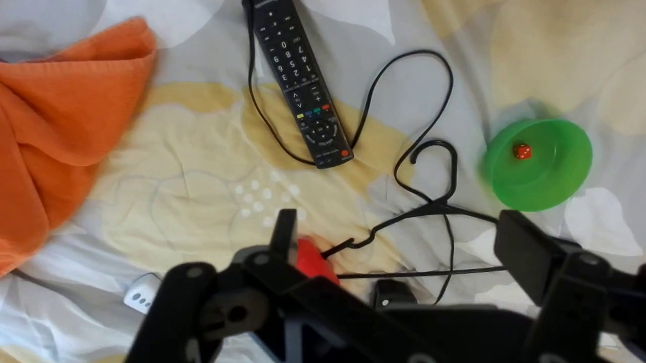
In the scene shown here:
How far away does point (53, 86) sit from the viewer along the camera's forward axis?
39.4 cm

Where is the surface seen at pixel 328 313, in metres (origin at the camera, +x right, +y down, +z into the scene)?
(0.001, 0.030, 0.084)

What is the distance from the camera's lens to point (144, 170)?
1.557 feet

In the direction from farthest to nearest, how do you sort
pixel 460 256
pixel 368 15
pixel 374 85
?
pixel 460 256
pixel 374 85
pixel 368 15

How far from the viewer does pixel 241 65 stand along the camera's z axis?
1.361ft

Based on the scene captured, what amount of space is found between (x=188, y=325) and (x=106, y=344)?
2.153ft

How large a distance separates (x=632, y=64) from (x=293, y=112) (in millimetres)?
387

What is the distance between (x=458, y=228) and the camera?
518 mm

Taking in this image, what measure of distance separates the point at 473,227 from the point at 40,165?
54.8 cm

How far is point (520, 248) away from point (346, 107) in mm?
321

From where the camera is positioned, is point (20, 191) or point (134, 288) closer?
point (20, 191)

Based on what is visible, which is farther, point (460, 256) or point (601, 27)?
point (460, 256)

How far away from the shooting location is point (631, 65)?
420mm

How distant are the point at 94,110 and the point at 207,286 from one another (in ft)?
1.296

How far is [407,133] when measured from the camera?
1.476ft

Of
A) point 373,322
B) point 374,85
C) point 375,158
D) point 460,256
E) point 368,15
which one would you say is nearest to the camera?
point 373,322

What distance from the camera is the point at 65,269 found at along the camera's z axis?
1.798ft

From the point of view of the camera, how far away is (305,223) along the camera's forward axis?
0.518 m

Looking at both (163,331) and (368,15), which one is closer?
(163,331)

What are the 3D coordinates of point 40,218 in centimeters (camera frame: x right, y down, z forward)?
(-34.5, 4.3, 44.9)

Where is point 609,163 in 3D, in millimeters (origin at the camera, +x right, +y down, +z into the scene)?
(367, -26, 479)

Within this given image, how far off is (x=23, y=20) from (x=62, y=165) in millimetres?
156

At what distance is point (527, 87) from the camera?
1.409ft
